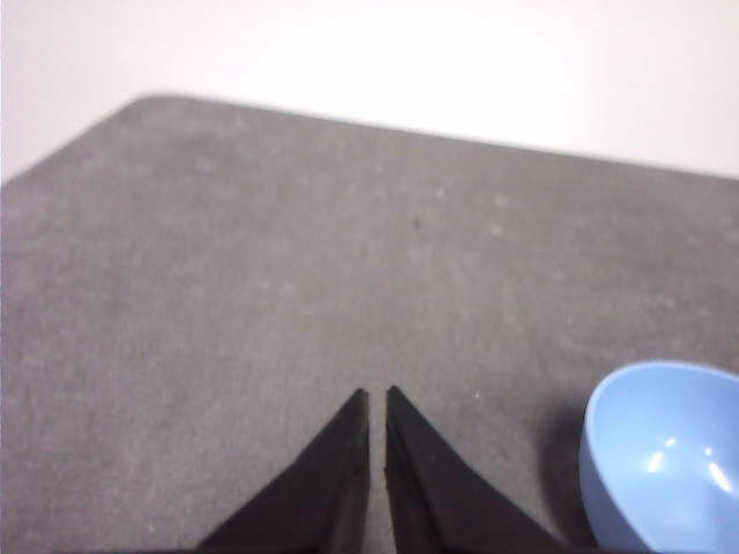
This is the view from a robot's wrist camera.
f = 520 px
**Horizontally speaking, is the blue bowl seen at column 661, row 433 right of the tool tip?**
Yes.

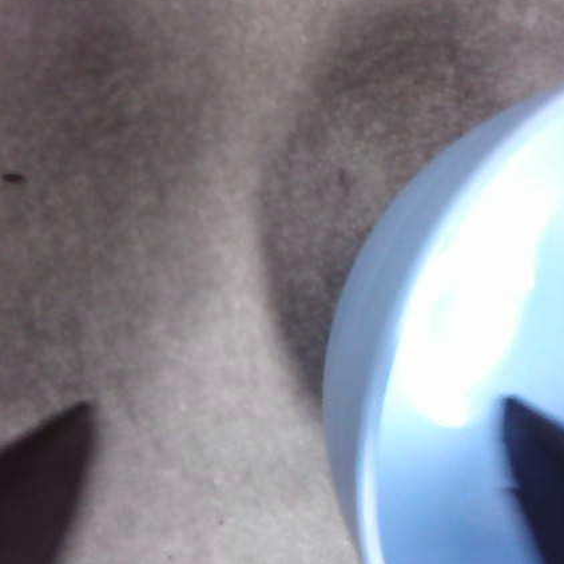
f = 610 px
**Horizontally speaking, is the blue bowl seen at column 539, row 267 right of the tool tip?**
Yes.

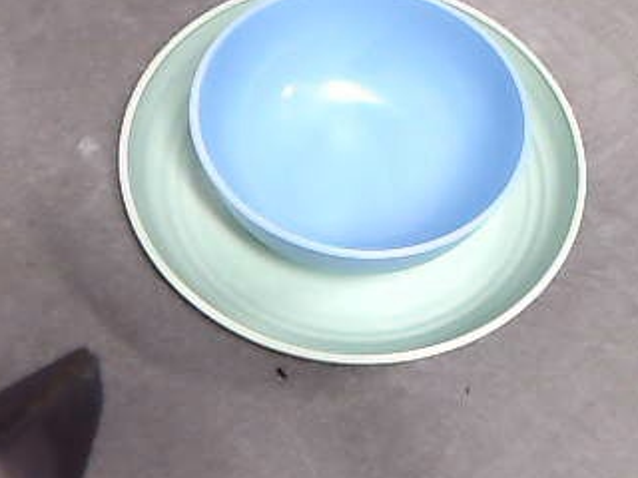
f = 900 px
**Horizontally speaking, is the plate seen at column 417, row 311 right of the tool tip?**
No.

